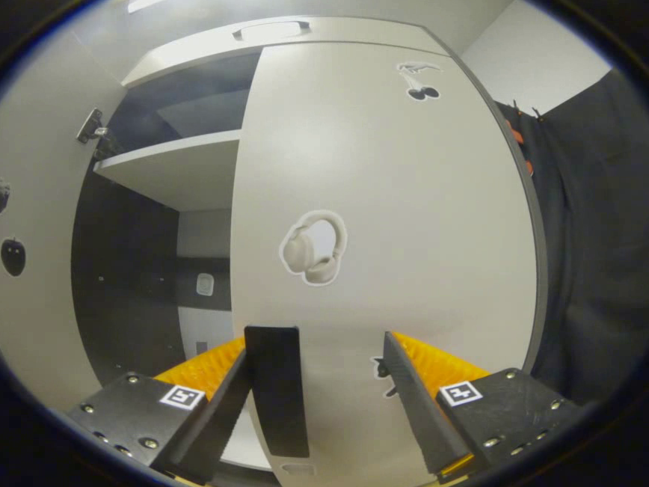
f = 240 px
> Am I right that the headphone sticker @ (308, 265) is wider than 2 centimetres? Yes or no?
yes
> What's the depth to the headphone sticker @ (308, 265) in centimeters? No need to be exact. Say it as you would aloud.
fifteen centimetres
